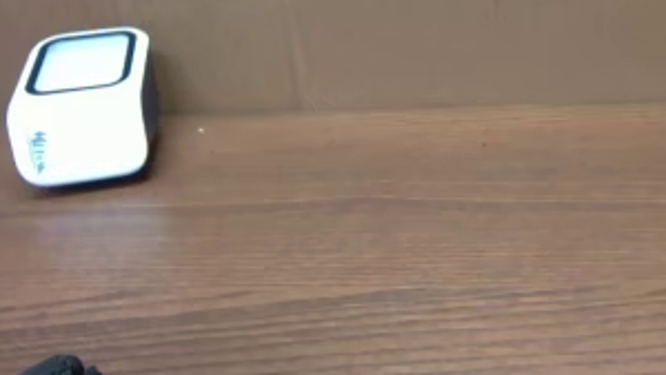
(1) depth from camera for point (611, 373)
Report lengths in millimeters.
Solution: Somewhere near 334mm.
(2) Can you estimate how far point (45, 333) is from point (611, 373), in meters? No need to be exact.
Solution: Looks like 0.30m.
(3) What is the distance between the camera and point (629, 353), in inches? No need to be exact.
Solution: It's roughly 13in from the lens.
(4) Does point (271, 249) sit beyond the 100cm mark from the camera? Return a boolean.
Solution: False
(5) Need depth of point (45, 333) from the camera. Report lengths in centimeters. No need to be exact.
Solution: Around 43cm.
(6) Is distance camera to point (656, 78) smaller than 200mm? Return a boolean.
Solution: False
